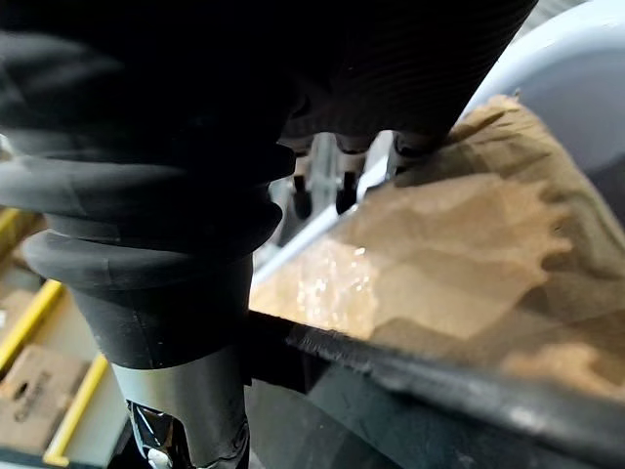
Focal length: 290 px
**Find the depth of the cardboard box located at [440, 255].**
~0.134 m

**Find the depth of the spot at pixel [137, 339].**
~0.066 m

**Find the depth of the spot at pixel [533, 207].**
~0.096 m

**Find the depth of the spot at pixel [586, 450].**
~0.036 m

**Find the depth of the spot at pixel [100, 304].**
~0.061 m

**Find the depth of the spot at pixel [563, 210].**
~0.091 m

